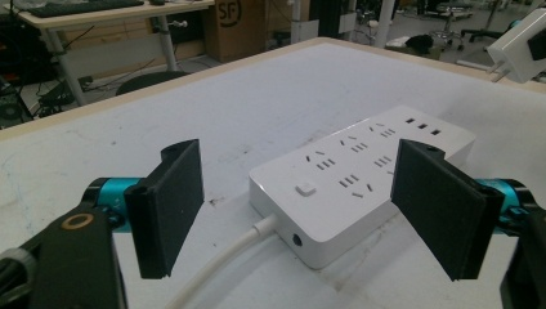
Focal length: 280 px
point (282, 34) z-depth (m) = 2.90
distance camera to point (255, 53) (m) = 2.72
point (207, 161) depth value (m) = 0.28
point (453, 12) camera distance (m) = 3.28
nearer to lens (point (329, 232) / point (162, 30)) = point (329, 232)
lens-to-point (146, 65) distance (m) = 2.15
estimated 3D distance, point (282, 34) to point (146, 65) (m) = 1.43
